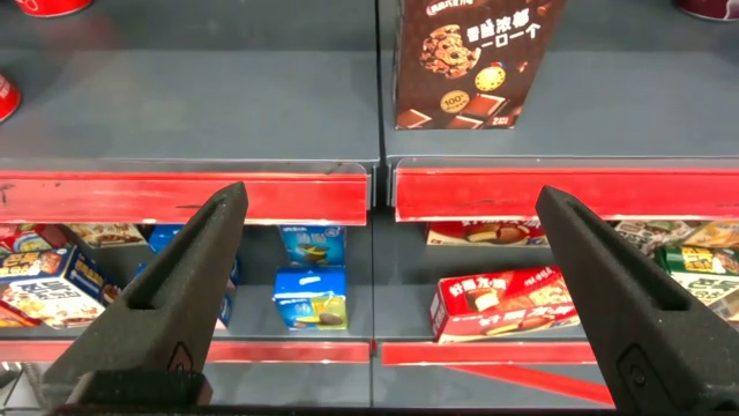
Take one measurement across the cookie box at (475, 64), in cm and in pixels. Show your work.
Real span ≈ 9.2 cm
Edge pixels: (395, 64), (538, 64)
Span in the image = 538 - 395 = 143 px
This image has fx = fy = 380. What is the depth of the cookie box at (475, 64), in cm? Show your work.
Depth = focal length * real span / span in the image = 380 * 9.2 / 143 = 24.4 cm
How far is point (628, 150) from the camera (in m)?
0.27
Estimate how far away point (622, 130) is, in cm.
28.1
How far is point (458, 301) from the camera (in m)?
0.51
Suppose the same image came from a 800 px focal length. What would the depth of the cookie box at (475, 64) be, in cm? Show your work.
Depth = focal length * real span / span in the image = 800 * 9.2 / 143 = 51.5 cm
